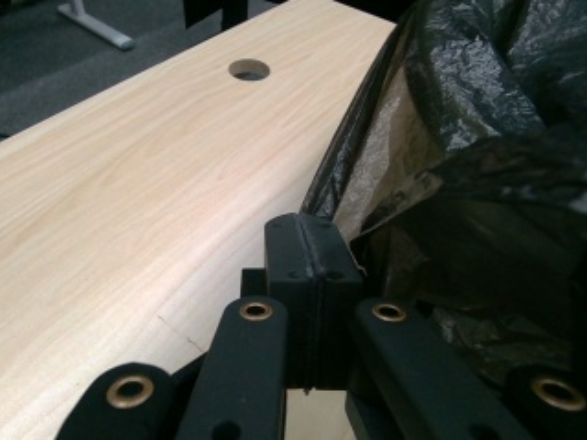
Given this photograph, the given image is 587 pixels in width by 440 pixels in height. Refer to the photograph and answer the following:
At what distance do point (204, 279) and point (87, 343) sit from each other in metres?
0.086

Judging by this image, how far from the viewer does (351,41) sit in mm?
540

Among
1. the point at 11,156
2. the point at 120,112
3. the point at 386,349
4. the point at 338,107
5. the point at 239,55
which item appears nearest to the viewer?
the point at 386,349

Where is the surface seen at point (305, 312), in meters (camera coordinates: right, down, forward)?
(0.002, 0.020, 0.085)

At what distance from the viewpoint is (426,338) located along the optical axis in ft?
0.219

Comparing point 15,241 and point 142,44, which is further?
point 142,44

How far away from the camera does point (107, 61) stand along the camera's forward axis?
158.2cm

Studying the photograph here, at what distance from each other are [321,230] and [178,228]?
0.210 m

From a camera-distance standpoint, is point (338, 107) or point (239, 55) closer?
point (338, 107)

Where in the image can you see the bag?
(505, 165)

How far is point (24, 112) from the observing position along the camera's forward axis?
4.355ft

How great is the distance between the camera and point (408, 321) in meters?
0.071

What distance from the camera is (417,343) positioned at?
66 mm

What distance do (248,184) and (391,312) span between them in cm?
28.2

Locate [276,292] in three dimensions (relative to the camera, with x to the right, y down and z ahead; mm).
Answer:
(-4, 16, 86)

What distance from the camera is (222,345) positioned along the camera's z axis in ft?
0.213

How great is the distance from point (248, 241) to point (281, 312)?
9.39 inches

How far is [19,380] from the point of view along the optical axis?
0.729 feet
